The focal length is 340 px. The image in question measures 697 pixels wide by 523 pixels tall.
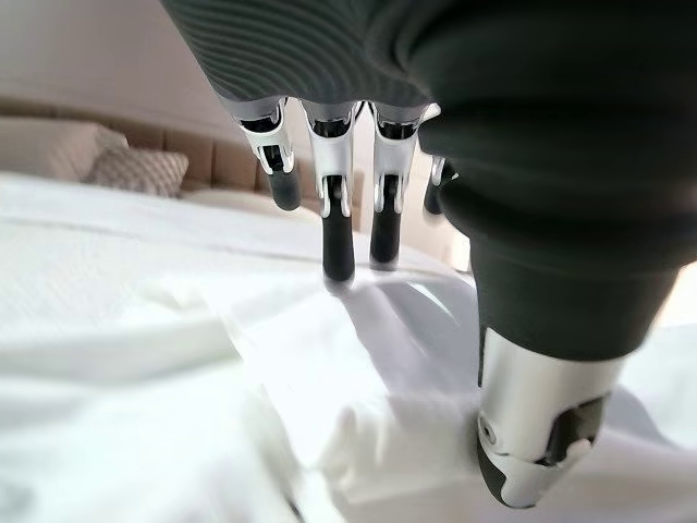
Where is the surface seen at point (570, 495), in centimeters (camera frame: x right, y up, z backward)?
(7.2, -7.5, -11.7)

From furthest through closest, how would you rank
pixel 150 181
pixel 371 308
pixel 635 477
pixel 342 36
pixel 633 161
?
pixel 150 181
pixel 371 308
pixel 635 477
pixel 342 36
pixel 633 161

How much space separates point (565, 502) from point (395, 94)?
0.454ft

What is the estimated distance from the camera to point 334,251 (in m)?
0.16

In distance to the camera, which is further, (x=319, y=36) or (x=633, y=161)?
(x=319, y=36)

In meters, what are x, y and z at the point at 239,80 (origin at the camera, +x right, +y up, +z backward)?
(-0.030, 0.049, -0.083)

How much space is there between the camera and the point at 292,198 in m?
0.16

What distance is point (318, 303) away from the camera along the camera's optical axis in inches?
7.08

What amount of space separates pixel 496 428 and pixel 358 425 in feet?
0.12

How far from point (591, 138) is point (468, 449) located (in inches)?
3.14

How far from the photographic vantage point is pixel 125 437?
0.432 feet

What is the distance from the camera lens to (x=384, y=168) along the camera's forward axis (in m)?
0.15

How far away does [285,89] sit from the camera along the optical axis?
0.09 meters

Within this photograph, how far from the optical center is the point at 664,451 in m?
0.13

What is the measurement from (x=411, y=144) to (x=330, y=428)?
0.11m

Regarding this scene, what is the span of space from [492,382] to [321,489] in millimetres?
76

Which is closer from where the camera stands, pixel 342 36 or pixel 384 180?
pixel 342 36

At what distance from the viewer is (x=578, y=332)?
2.20 inches

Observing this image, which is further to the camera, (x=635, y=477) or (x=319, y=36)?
(x=635, y=477)

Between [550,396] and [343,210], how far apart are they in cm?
11.6

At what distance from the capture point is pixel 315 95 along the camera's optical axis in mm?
85

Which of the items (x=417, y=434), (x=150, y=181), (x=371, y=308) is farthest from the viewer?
(x=150, y=181)

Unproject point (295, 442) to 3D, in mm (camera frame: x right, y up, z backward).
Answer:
(-21, -52, -108)
